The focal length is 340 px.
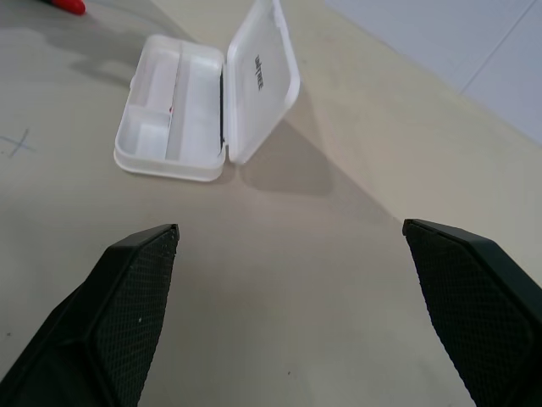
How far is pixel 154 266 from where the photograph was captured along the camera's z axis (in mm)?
83

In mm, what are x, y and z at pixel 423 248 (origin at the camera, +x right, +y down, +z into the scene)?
(43, 13, 91)

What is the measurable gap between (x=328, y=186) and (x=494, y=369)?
0.848 ft

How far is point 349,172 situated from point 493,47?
46.7cm

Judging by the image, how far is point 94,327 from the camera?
0.057 m

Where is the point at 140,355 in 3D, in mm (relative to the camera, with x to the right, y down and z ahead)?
(-27, 33, 71)

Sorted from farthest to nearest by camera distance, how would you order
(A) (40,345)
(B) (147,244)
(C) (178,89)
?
(C) (178,89) > (B) (147,244) > (A) (40,345)

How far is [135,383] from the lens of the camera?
6.9 centimetres

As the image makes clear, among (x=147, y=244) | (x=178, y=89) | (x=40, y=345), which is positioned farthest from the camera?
(x=178, y=89)

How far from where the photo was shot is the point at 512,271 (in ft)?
0.216

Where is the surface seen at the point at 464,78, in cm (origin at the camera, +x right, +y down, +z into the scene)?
(37.9, -23.8, 63.1)

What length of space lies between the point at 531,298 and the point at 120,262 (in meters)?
0.079

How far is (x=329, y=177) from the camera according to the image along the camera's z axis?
32.8 cm

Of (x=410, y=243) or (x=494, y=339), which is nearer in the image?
(x=494, y=339)

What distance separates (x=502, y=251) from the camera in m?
0.071

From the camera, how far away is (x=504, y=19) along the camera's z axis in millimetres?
562

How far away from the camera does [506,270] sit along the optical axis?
0.066 metres

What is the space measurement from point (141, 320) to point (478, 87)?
2.419 ft

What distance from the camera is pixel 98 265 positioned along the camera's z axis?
0.069m

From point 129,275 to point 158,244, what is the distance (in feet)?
0.064

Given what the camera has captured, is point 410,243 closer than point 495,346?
No

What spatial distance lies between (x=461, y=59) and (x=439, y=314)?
69.9 centimetres
